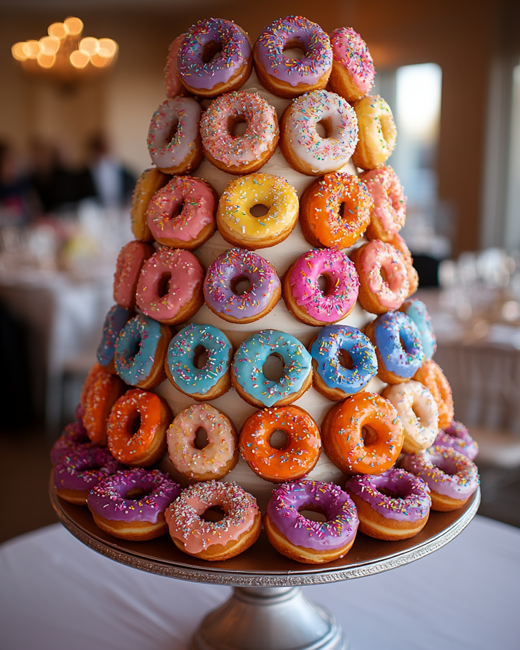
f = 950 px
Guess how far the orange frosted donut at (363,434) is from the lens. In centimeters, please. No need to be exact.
98

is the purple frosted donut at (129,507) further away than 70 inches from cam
No.

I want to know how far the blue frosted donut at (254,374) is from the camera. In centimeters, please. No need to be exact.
92

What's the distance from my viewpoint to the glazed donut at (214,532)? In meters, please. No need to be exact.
0.86

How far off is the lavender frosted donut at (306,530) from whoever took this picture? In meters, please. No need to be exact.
0.86

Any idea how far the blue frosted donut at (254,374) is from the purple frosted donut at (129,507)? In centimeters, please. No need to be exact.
17

